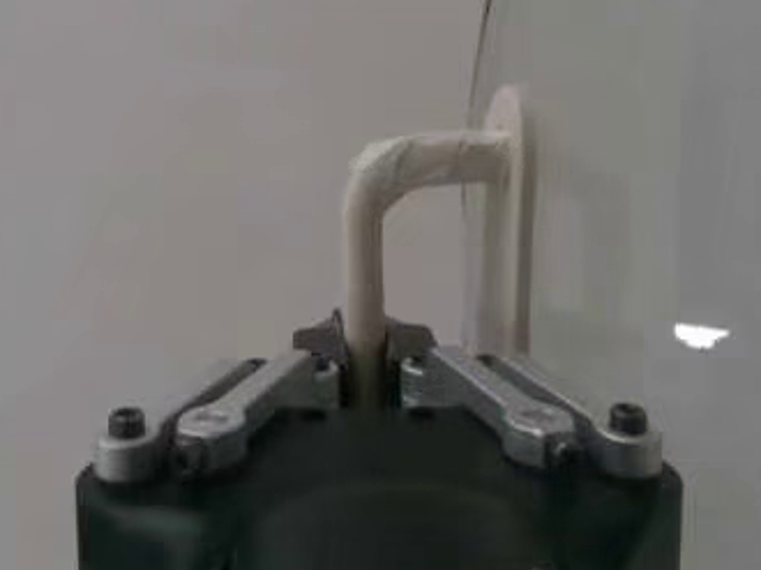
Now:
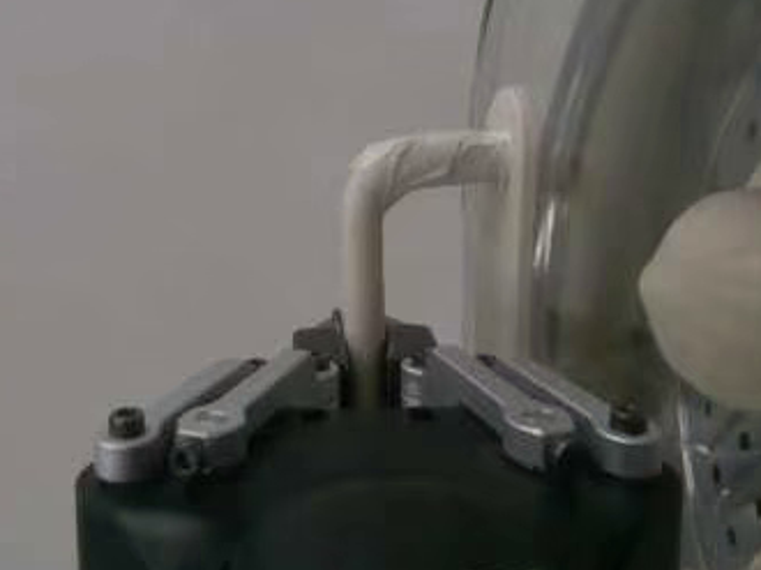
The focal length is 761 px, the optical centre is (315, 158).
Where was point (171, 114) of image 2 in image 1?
out of view
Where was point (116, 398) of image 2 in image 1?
[460, 76]
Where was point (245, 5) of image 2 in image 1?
out of view
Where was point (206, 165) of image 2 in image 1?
out of view
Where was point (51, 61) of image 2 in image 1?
out of view
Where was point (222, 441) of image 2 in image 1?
on the gripper
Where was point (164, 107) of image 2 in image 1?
out of view
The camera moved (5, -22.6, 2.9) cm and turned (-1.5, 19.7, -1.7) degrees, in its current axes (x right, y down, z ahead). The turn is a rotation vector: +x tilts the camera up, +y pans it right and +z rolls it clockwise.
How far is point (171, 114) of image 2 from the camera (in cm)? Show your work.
Same point in image 1: out of view, so can't triangulate
Depth: about 51.2 cm
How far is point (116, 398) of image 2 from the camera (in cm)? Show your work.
Same point in image 1: (460, 76)
Lens distortion: small
Without the rotation = (460, 76) rotated by (1.5, -19.7, 1.7) degrees = (198, 57)
Parallax in y = 57 - 398 = -341 px
Pixels from centre = 57 - 158 = -101 px
Depth = (focal length * move down - pixels from centre * move ahead) / parallax = (761 * (-22.6) - (-101) * 2.9) / (-341) = (-17198.6 - (-292.9)) / (-341) = -16905.7 / (-341) = 49.6 cm
